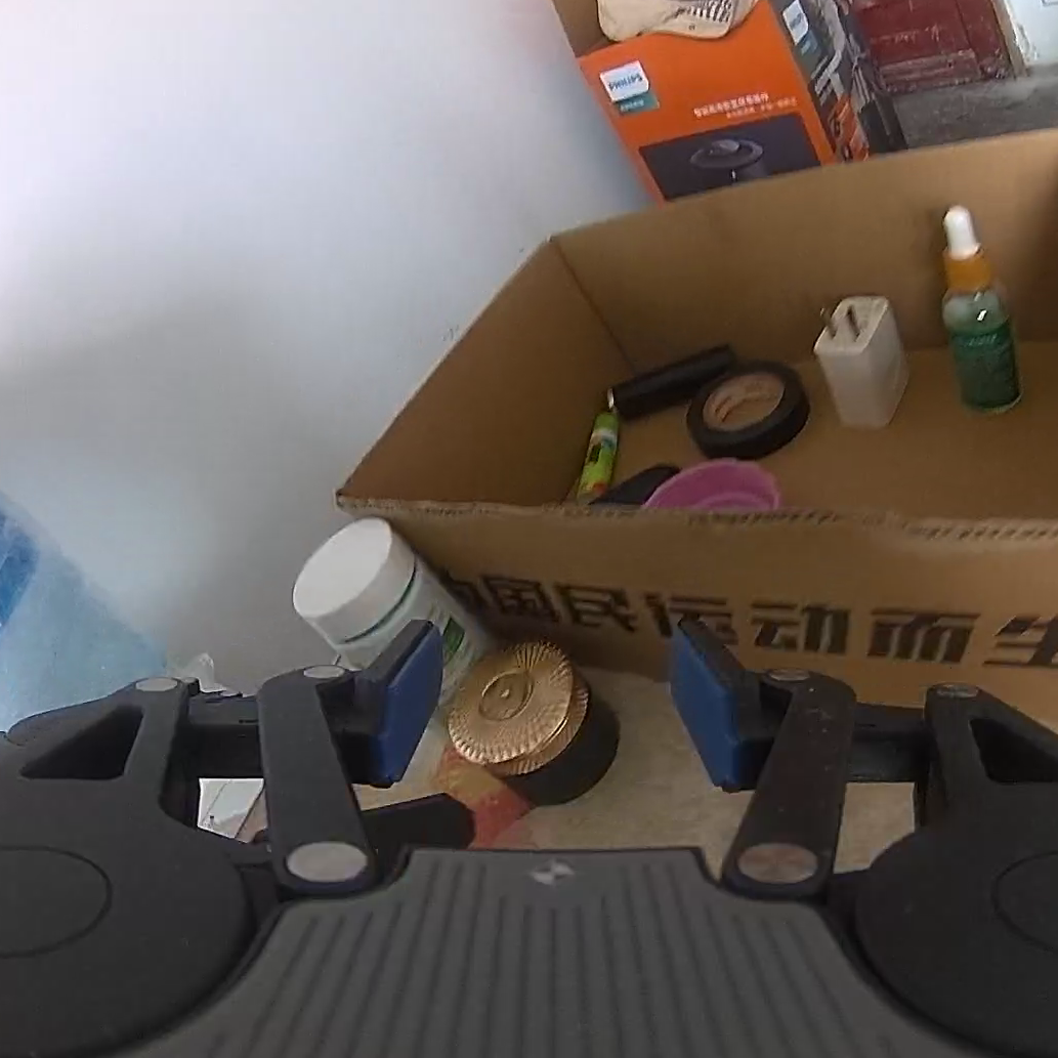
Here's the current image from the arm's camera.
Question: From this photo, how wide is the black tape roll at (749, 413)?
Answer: Probably around 6.3 cm.

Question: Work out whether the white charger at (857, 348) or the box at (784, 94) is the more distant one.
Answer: The box is more distant.

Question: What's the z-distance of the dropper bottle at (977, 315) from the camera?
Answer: Close to 28.7 cm.

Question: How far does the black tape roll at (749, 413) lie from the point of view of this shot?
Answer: The depth is 39.1 cm.

